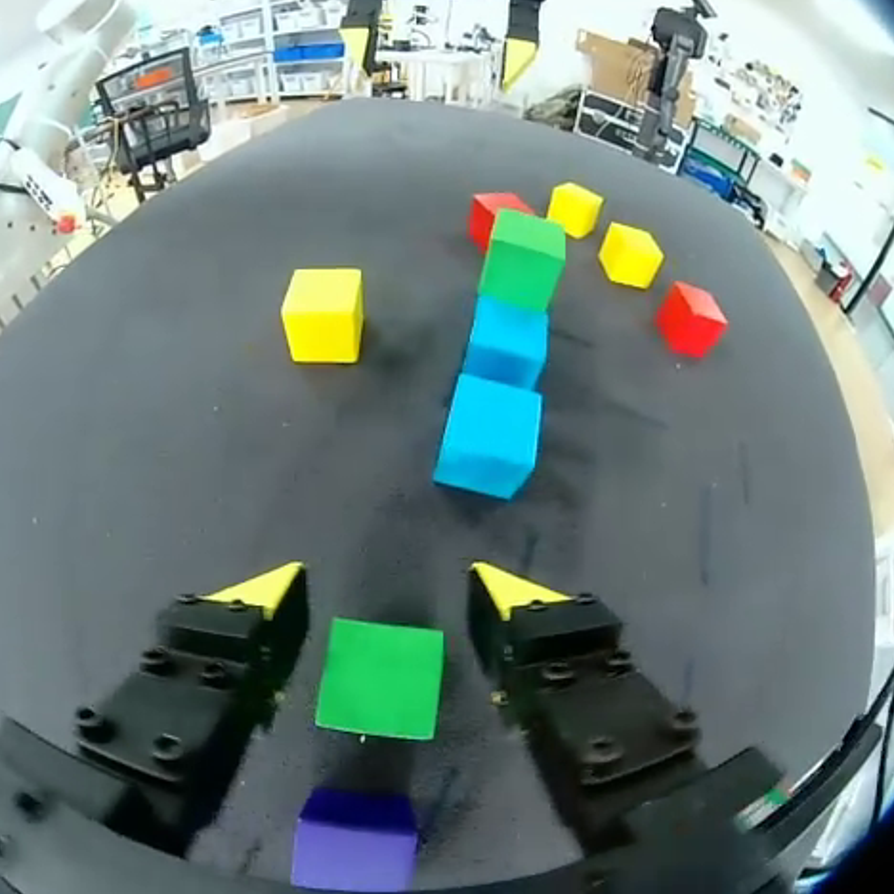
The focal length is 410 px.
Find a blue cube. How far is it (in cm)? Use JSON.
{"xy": [489, 447], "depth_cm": 12.4}
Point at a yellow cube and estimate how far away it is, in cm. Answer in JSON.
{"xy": [323, 302], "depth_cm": 15.6}
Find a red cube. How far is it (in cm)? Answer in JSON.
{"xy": [692, 321], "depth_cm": 17.8}
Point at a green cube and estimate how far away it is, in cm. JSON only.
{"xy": [383, 671], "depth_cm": 9.3}
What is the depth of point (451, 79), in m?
2.175
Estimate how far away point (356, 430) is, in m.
0.159
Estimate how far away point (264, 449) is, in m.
0.152
